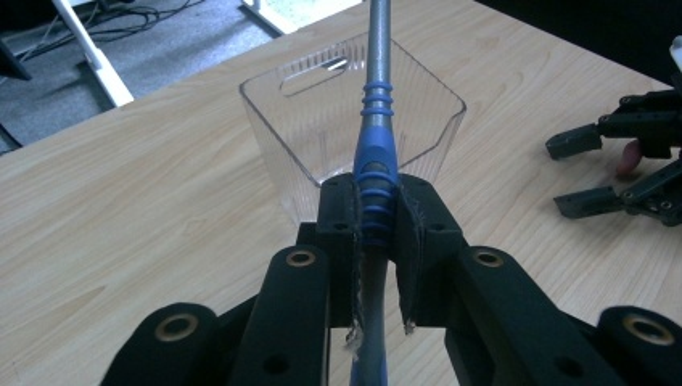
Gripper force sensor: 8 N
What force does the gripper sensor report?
8 N

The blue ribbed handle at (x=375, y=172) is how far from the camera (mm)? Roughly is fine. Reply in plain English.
103 mm from the camera.

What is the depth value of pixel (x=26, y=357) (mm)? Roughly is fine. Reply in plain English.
Around 226 mm.

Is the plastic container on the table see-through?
Yes, it is.

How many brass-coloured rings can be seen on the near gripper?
There are four brass-coloured rings.

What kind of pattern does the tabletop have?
Light wood grain

